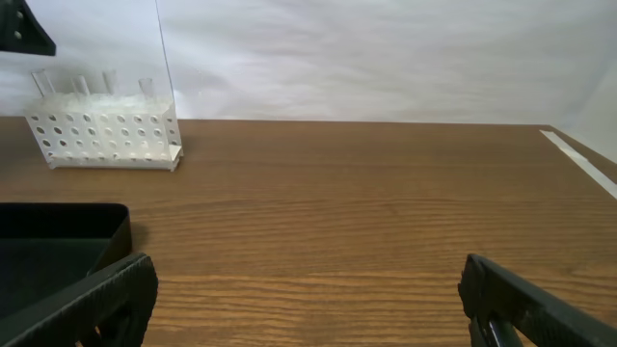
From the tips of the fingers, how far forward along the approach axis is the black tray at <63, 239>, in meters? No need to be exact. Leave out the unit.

0.15

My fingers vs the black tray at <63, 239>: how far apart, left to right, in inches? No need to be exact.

11 left

